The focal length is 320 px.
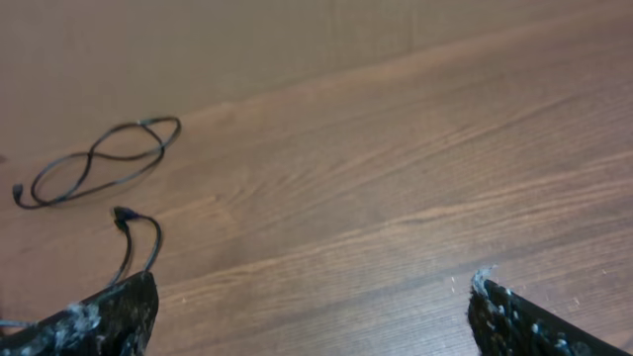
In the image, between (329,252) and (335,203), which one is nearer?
(329,252)

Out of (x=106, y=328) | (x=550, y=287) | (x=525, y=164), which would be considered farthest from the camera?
(x=525, y=164)

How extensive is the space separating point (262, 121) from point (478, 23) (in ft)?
1.545

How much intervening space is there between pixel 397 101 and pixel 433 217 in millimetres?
239

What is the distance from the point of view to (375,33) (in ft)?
1.980

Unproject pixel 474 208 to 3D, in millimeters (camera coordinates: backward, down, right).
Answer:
(-355, 32, 173)

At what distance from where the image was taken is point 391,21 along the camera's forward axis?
0.595 meters

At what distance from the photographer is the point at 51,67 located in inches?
20.69

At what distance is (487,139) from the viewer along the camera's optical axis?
1.400 feet

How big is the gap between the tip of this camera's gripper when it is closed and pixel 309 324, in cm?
22.6

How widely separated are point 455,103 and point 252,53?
35.9 cm

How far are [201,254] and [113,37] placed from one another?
1.309 ft

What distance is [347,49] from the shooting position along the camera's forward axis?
2.011 ft

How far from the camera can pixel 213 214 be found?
16.47 inches

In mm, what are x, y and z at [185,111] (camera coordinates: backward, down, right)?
(-623, -132, -258)

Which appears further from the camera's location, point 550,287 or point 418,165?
point 418,165

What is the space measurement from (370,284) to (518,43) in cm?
55.2

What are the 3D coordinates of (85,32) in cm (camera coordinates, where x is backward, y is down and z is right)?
(-50.3, -23.3, -36.8)

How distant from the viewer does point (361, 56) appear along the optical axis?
0.628m

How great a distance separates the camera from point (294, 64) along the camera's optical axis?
24.02 inches

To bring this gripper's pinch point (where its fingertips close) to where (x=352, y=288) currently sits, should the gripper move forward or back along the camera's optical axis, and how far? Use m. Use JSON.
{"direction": "forward", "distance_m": 0.219}

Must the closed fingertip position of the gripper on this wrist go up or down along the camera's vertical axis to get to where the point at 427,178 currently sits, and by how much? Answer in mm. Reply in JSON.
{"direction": "up", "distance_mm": 34}

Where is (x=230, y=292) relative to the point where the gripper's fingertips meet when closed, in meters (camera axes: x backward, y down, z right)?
(-0.238, 0.084, -0.090)

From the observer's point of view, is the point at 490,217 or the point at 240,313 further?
the point at 490,217

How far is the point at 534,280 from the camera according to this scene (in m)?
0.289

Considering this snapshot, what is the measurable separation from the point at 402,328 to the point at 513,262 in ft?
0.415

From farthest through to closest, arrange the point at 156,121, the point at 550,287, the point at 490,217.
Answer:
the point at 156,121 → the point at 490,217 → the point at 550,287
